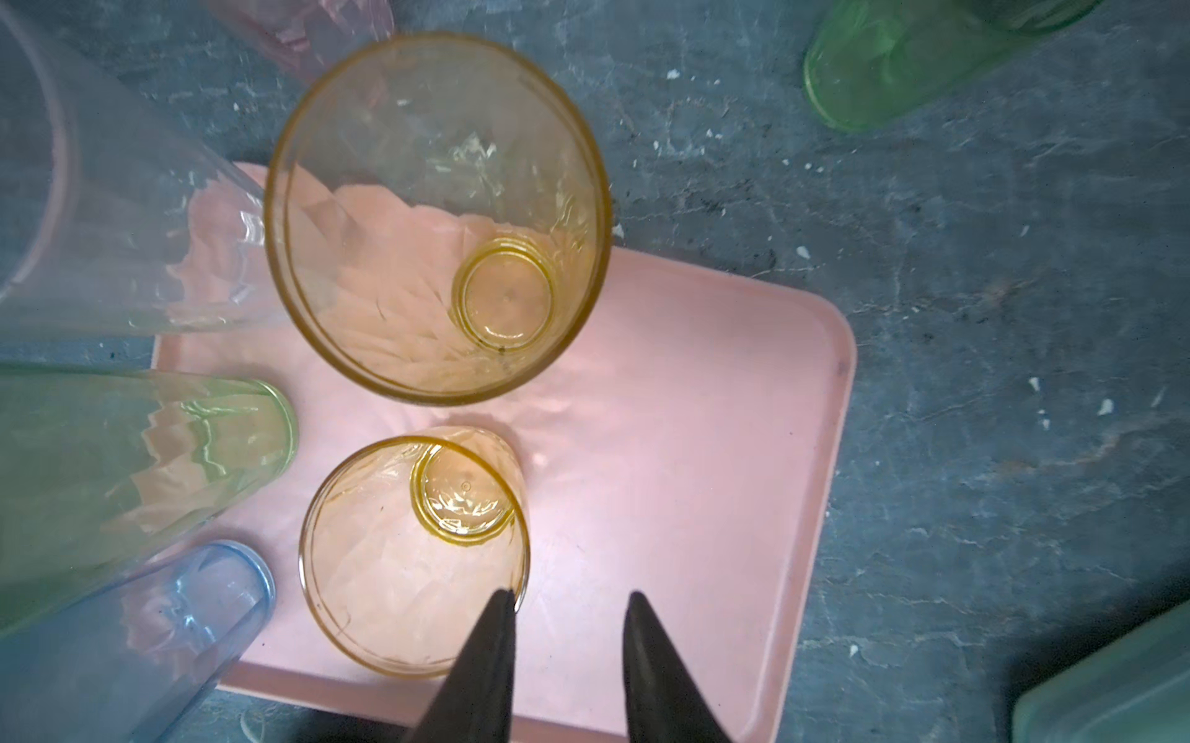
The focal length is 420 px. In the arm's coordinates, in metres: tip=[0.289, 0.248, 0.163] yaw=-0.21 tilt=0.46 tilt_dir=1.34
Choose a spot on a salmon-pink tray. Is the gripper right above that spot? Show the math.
Salmon-pink tray: at (671, 434)
Spot straight below the gripper: (561, 462)
Error right in the picture ≈ 0.065 m
Error up in the picture ≈ 0.014 m
Picture right, in the arm's axes = (cos(yaw), sin(yaw)) = (cos(-0.21), sin(-0.21)) = (0.978, -0.208)
Picture up, in the arm's axes = (-sin(yaw), cos(yaw)) = (0.208, 0.978)
Move = error right × picture right + error up × picture up = 0.065 × (0.978, -0.208) + 0.014 × (0.208, 0.978) = (0.066, 0.000) m
Target = tip + move = (0.289, 0.248) + (0.066, 0.000) = (0.355, 0.248) m
Length of the move = √(0.066² + 0.000²) = 0.066 m
Lined up (within 0.02 m)? 0.066 ≥ 0.02, so no
